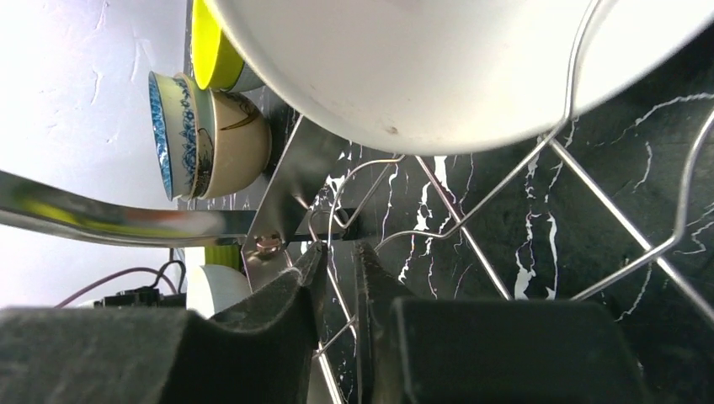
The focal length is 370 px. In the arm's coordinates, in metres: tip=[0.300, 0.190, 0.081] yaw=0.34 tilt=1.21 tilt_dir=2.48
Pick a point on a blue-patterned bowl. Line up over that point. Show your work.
Blue-patterned bowl: pixel (169, 96)
Spot straight below the gripper: (451, 241)
Error right in the image ≈ -0.203 m
Error up in the image ≈ 0.115 m
Image right, in the arm's axes = (cos(yaw), sin(yaw)) = (cos(0.34), sin(0.34)) = (0.943, 0.333)
Image up, in the arm's axes = (-sin(yaw), cos(yaw)) = (-0.333, 0.943)
Move = error right * image right + error up * image up = -0.203 * (0.943, 0.333) + 0.115 * (-0.333, 0.943) = (-0.230, 0.041) m
Target = tip + move = (0.300, 0.190) + (-0.230, 0.041) = (0.070, 0.231) m
Distance to move = sqrt((-0.230)^2 + 0.041^2) = 0.234 m
Already lined up (within 0.02 m)? 0.234 >= 0.02, so no
